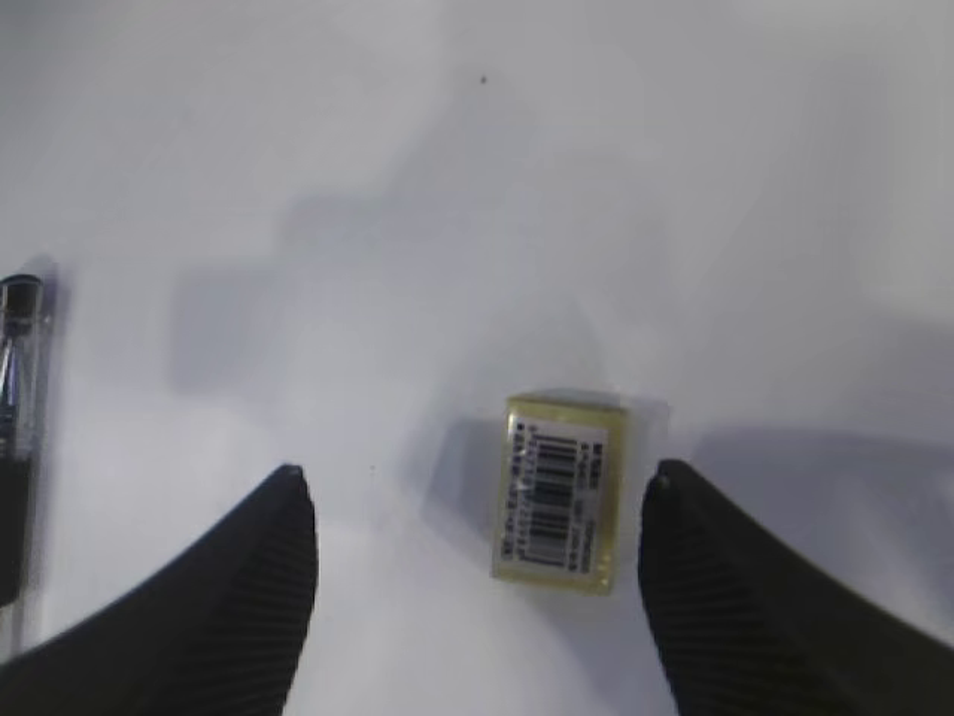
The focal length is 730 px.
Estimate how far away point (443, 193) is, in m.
0.142
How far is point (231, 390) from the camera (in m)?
0.150
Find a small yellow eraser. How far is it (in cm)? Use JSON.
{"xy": [558, 484], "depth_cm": 12.3}
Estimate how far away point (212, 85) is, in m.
0.150
